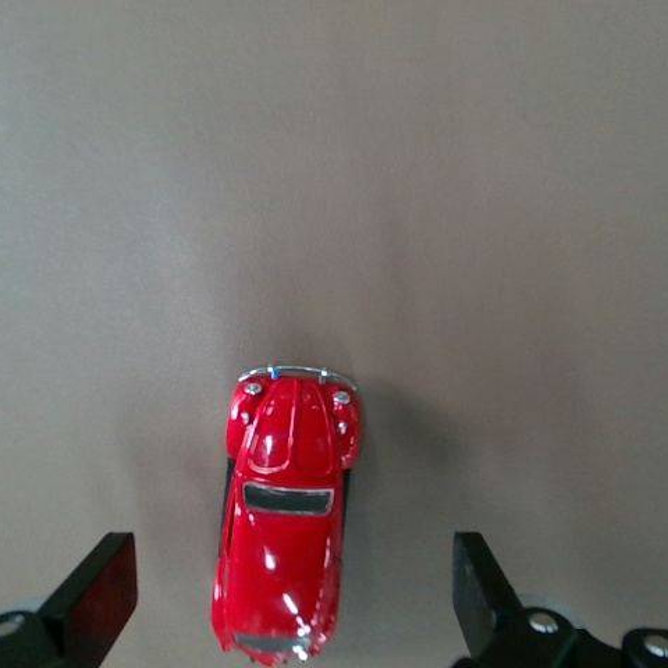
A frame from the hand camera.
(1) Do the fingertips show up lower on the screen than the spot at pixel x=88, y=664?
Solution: no
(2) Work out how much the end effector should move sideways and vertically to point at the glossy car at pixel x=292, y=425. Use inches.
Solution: 0.1 left, then 1.2 up
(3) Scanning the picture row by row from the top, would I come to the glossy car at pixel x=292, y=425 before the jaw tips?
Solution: yes
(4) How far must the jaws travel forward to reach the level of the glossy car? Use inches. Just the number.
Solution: 1.0
